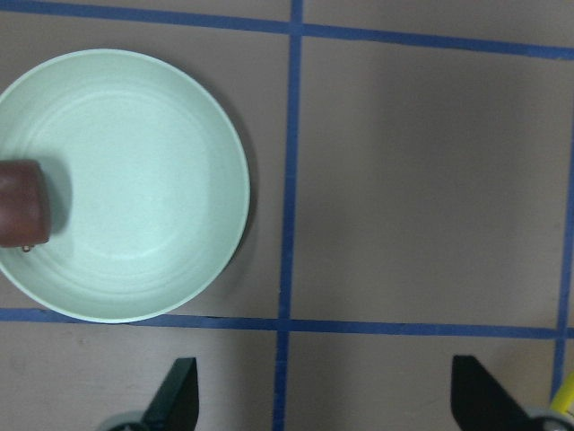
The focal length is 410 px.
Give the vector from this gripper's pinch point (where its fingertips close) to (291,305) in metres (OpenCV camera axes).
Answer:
(-0.012, 0.017, 0.183)

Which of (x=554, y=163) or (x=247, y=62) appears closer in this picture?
(x=247, y=62)

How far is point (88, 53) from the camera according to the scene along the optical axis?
0.297 m

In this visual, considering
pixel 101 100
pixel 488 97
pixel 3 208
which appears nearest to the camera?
pixel 3 208

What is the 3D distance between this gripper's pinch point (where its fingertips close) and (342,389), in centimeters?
21.2

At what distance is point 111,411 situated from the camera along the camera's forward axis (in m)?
0.337

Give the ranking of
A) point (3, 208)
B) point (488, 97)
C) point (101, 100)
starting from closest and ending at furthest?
1. point (3, 208)
2. point (101, 100)
3. point (488, 97)

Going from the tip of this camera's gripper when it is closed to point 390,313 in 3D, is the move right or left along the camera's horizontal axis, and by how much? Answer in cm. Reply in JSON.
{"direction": "right", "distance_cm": 7.2}

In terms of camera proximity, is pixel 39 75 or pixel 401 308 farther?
pixel 401 308

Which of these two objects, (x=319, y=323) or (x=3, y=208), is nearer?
(x=3, y=208)

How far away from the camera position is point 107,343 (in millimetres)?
334

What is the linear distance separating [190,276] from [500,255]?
26.1 centimetres

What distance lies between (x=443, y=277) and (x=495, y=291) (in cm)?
4.8

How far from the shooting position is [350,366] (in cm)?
35.0

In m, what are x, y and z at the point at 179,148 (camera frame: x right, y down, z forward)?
(-0.088, -0.052, 0.327)

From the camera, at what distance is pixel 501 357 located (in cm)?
35.9

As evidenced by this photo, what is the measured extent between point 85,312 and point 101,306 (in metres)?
0.012

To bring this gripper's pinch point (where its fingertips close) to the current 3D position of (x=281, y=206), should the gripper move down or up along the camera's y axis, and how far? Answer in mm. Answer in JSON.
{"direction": "up", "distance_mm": 65}

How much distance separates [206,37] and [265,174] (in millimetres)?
117

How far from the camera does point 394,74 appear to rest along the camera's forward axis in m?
0.341

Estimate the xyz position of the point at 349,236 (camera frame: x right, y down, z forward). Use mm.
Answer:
(48, 18, 344)

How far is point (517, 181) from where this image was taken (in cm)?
35.3

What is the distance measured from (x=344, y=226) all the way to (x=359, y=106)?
99mm

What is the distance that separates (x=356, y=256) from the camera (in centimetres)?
34.5

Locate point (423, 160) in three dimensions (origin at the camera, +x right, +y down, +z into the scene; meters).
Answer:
(0.111, -0.045, 0.346)

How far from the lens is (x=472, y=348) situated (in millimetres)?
357
